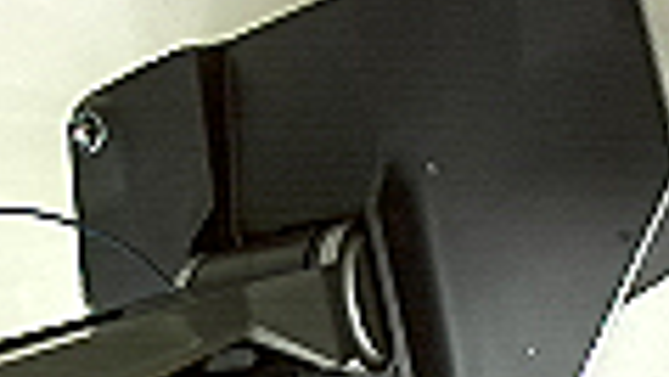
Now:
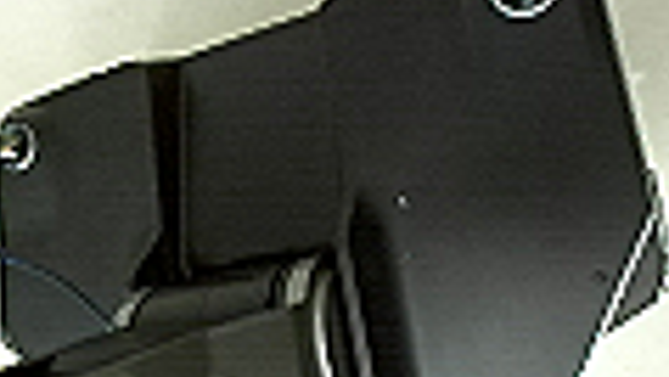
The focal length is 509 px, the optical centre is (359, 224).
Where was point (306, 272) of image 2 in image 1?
[339, 237]
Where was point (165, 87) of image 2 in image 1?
[212, 71]
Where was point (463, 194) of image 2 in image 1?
[489, 159]
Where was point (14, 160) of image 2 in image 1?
[86, 144]
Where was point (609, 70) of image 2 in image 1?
[636, 30]
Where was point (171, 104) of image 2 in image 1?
[218, 85]
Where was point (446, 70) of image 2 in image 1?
[471, 38]
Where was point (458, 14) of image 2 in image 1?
out of view
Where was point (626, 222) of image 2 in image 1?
[651, 181]
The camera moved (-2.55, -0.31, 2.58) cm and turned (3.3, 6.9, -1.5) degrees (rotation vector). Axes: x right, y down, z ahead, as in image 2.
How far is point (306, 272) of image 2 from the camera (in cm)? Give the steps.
In image 1: (339, 237)
Lens distortion: small
Without the rotation = (339, 237) rotated by (-3.3, -6.9, 1.5) degrees = (276, 265)
Shift in x = 276 - 306 = -30 px
Pixels from centre = 276 - 359 = -83 px
Depth = (focal length · move right - pixels from centre · move ahead) / shift = (509 · (-2.55) - (-83) · 2.58) / (-30) = (-1297.95 - (-214.14)) / (-30) = -1083.81 / (-30) = 36.1 cm
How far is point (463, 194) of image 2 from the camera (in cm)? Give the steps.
In image 1: (489, 159)
Lens distortion: small
Without the rotation = (489, 159) rotated by (-3.3, -6.9, 1.5) degrees = (426, 192)
Shift in x = 426 - 463 = -37 px
Pixels from centre = 426 - 359 = 67 px
Depth = (focal length · move right - pixels from centre · move ahead) / shift = (509 · (-2.55) - 67 · 2.58) / (-37) = (-1297.95 - 172.86) / (-37) = -1470.81 / (-37) = 39.8 cm
